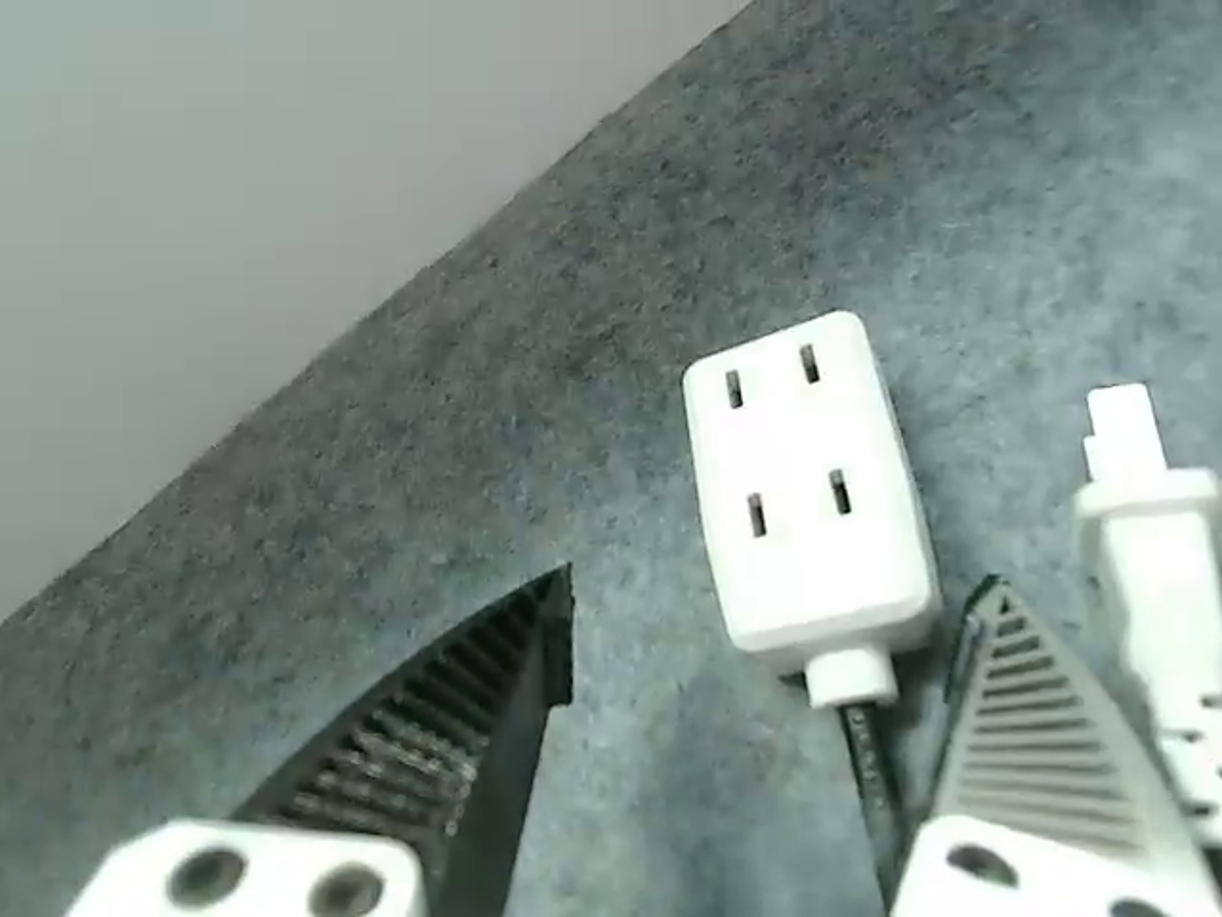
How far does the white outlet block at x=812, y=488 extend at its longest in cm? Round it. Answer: 5 cm
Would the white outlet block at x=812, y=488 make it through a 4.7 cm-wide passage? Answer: Yes
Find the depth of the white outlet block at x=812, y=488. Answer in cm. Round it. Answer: 11 cm
